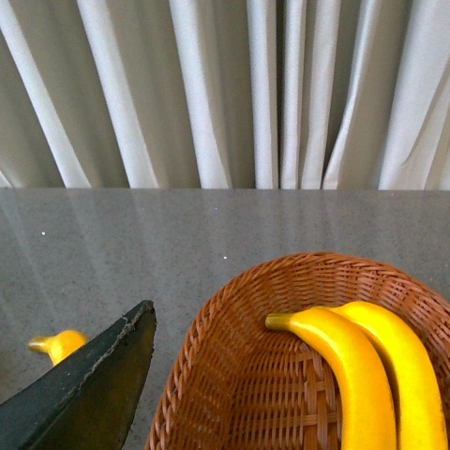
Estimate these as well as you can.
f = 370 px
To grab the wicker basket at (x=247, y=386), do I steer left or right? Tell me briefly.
For the wicker basket, it's left.
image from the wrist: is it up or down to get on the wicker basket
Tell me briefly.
Looks like down.
